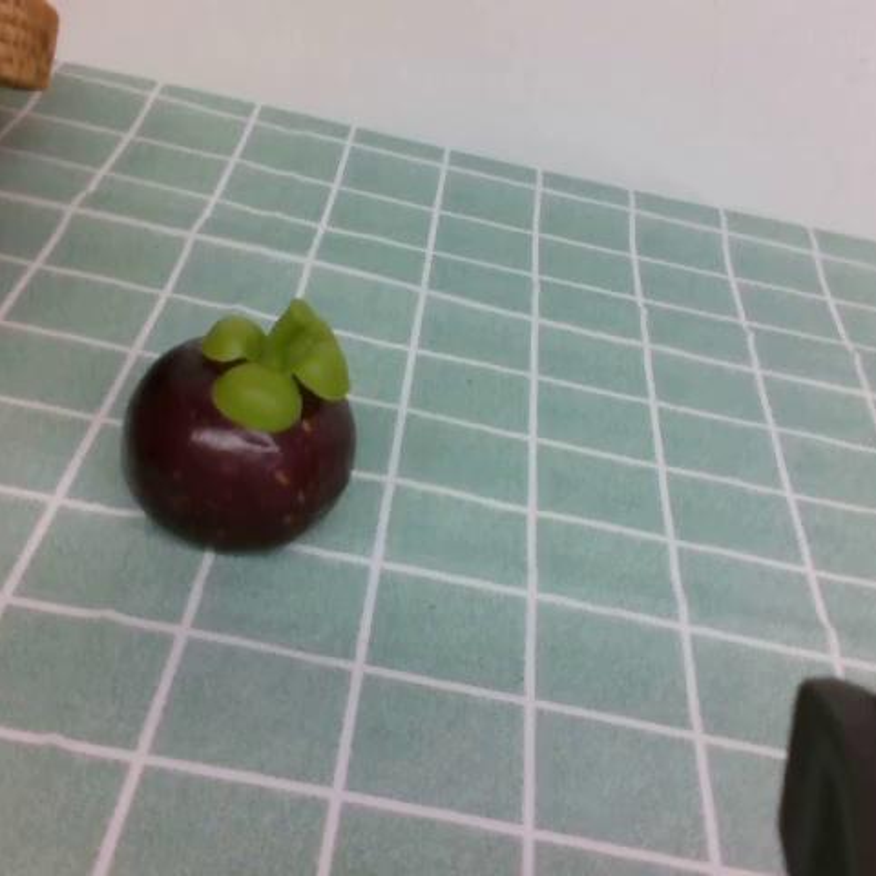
How wide does the fruit measure? Answer in m.
0.064

i need the depth for the fruit
Answer in m.
0.291

